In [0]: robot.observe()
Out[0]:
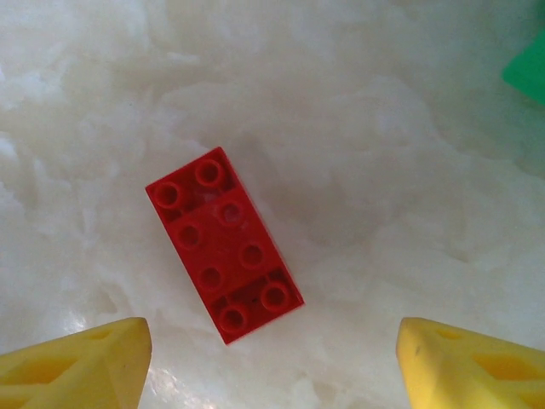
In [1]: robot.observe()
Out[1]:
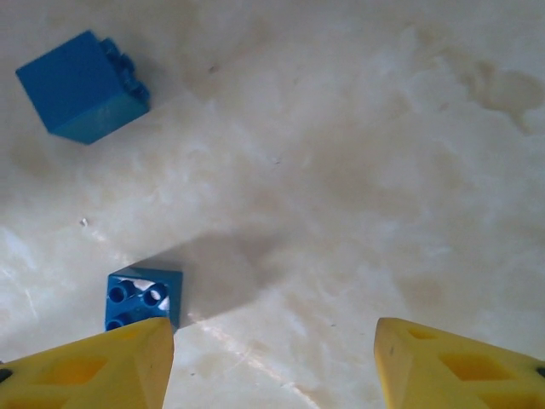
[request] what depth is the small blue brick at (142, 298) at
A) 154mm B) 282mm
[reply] A
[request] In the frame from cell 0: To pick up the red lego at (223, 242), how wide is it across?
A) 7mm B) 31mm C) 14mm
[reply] B
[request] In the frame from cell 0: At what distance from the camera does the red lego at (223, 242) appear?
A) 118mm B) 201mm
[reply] A
